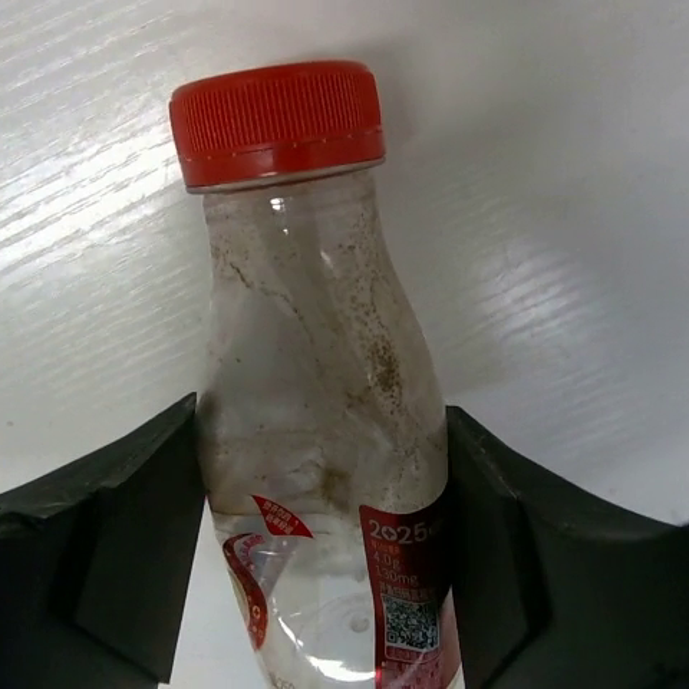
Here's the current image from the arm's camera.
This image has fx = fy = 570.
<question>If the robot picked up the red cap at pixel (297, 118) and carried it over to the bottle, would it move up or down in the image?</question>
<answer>down</answer>
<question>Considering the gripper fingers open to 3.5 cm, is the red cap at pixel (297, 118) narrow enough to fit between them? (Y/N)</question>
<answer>Y</answer>
